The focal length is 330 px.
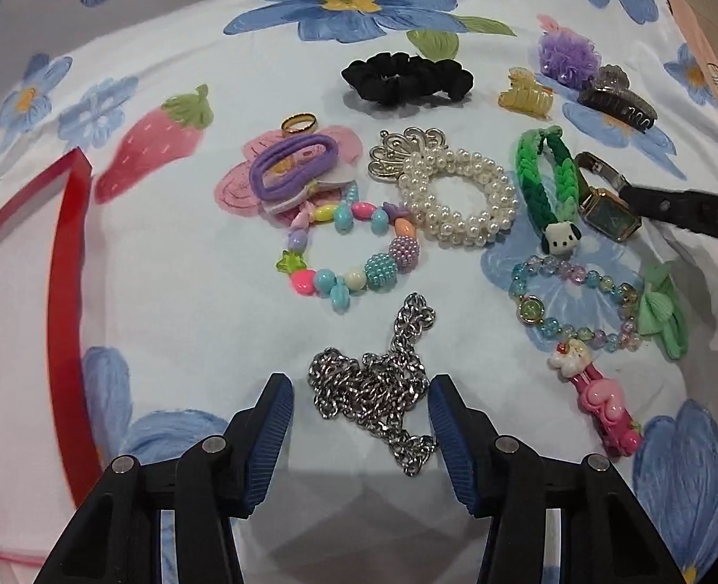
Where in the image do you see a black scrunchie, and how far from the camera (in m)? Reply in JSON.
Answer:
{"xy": [406, 75], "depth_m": 0.173}

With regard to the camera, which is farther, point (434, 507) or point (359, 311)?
point (359, 311)

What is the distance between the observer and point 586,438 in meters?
0.098

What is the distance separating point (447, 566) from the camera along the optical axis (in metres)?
0.081

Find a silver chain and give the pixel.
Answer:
(375, 383)

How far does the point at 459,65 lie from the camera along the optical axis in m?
0.177

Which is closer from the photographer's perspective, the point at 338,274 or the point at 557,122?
the point at 338,274

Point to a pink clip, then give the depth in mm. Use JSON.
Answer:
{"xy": [599, 401], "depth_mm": 97}

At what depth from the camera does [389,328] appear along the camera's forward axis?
0.128 metres

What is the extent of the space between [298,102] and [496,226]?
15.3 cm

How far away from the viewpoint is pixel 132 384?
120mm

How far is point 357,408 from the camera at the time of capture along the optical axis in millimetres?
114

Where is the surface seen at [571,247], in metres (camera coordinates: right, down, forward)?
(0.105, -0.023, 0.135)

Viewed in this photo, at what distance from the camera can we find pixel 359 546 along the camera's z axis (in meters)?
0.088

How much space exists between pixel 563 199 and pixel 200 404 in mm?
206

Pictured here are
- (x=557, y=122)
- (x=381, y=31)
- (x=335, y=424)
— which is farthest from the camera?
(x=381, y=31)

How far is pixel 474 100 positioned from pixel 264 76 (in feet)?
0.525

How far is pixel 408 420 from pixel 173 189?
18.1 centimetres

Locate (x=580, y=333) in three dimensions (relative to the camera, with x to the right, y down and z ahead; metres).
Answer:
(0.099, 0.018, 0.120)

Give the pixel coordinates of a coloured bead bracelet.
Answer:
[349,248]

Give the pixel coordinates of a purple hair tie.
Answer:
[294,166]

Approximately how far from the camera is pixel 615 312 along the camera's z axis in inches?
4.96

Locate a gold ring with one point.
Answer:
(297, 121)
